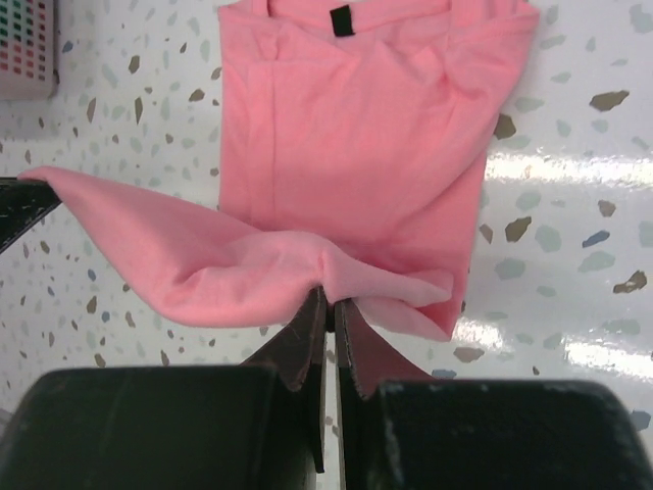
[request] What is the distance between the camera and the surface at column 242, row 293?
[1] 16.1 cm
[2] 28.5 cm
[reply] [1]
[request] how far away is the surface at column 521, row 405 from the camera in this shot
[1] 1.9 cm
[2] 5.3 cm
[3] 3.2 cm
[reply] [3]
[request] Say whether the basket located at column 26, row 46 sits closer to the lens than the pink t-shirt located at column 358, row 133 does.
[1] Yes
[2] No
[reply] [2]
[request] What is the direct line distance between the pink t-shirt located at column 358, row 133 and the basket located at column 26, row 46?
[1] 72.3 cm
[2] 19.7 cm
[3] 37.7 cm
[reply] [3]
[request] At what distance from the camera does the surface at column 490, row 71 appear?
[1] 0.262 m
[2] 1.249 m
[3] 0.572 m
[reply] [1]
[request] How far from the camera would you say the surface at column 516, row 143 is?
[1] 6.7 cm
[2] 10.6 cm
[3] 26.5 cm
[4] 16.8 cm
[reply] [3]
